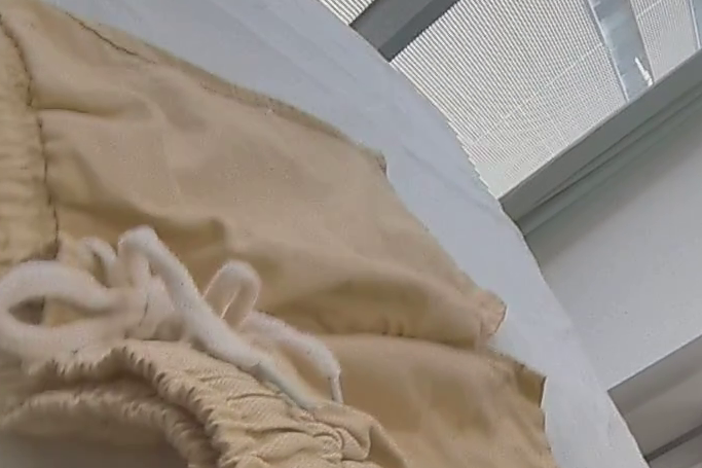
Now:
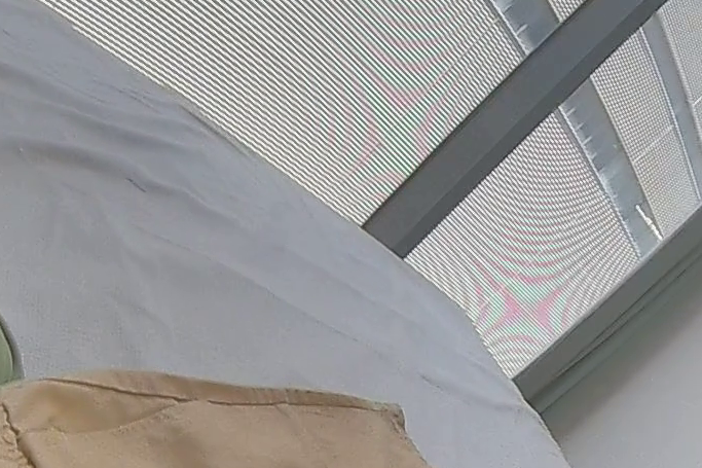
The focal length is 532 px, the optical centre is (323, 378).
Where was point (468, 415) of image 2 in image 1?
[448, 197]
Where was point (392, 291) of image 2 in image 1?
[375, 77]
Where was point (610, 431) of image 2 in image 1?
[581, 266]
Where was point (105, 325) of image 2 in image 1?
[85, 6]
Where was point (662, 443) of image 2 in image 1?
[634, 283]
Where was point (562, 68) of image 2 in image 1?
out of view
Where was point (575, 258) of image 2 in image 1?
[564, 86]
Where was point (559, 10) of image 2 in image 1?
out of view
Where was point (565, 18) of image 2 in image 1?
out of view
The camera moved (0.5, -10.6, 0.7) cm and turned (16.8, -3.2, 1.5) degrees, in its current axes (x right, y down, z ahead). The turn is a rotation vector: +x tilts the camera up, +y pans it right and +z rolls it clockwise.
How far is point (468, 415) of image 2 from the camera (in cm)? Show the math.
Match in image 1: (448, 197)
Lens distortion: too large to triangulate
Depth ≈ 84.0 cm
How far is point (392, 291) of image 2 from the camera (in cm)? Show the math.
Match in image 1: (375, 77)
Lens distortion: too large to triangulate
Depth ≈ 108.2 cm
